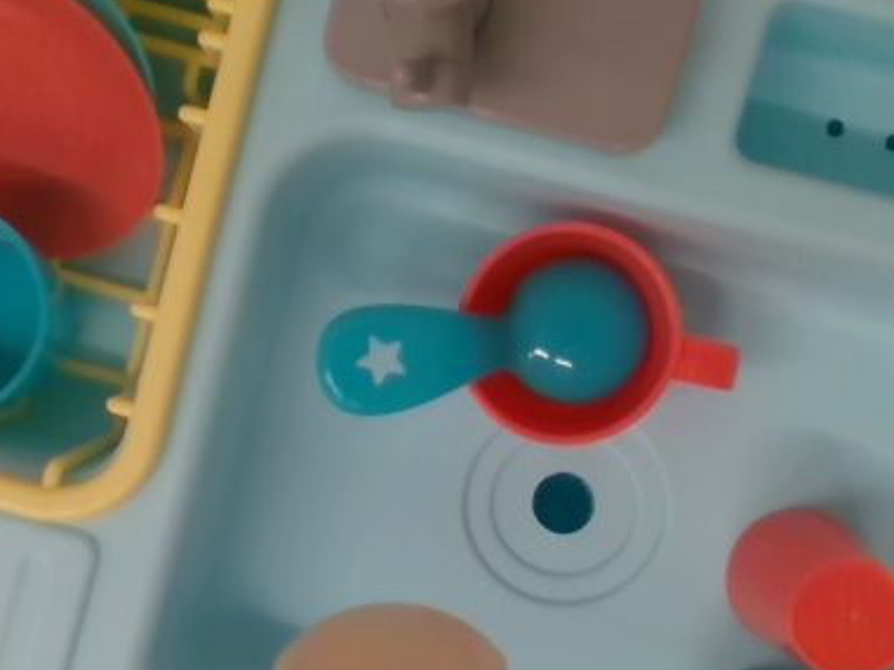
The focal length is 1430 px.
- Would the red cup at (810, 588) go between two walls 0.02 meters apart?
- No
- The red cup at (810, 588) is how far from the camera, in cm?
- Roughly 36.2 centimeters from the viewpoint.
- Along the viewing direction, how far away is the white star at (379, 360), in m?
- I'd estimate 0.361 meters.
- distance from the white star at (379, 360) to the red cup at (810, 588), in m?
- Close to 0.122 meters.
